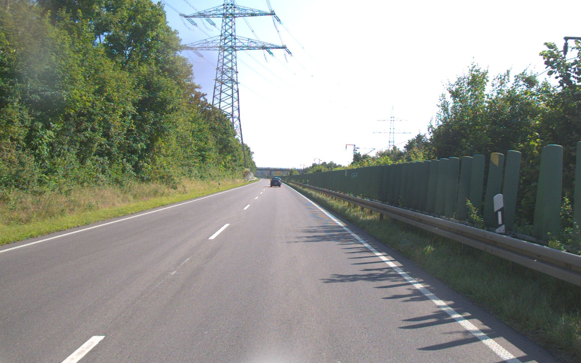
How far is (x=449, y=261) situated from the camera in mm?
9011

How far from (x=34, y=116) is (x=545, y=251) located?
19257mm

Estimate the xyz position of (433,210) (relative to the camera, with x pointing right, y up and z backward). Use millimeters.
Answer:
(3350, -654, -11878)

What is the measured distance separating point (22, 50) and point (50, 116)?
4.83 metres

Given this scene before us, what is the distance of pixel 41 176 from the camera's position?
813 inches

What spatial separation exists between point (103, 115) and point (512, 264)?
2203 cm

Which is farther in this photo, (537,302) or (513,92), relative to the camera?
(513,92)

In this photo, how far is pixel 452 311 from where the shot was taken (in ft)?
19.7

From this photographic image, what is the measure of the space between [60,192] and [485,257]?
709 inches

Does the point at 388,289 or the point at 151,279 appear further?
the point at 151,279

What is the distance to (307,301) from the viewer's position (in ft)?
21.0

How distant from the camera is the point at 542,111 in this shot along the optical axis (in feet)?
36.0

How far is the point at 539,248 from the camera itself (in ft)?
20.3

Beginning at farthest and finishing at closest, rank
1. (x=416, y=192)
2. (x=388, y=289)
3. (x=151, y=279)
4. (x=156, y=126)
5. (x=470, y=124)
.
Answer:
(x=156, y=126) > (x=470, y=124) > (x=416, y=192) > (x=151, y=279) > (x=388, y=289)

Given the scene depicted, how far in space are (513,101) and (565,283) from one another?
8.68m

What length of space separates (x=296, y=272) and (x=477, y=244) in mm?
2950

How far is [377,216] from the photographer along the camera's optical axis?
18023 millimetres

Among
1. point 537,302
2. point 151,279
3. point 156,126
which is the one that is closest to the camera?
point 537,302

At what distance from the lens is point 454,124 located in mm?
16382

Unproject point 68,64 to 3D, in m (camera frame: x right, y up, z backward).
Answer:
(-9.05, 4.55, -20.78)

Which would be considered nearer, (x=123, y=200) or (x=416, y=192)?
(x=416, y=192)

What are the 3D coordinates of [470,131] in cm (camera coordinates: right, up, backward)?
(569, 150, -1597)

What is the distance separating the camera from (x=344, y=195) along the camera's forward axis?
81.2ft
